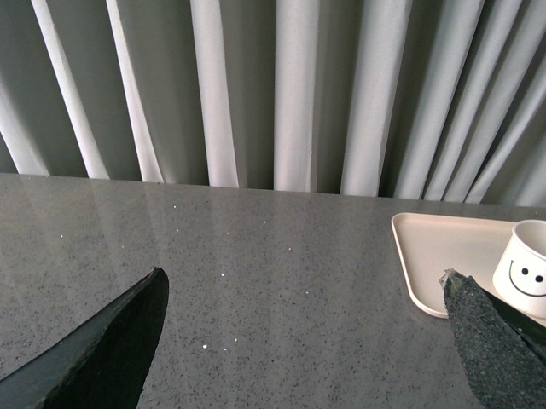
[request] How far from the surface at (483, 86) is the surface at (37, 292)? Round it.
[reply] 68 cm
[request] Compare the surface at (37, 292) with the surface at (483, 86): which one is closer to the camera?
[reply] the surface at (37, 292)
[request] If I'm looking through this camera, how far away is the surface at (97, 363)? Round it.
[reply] 7 cm
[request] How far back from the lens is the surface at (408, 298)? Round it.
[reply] 42 cm
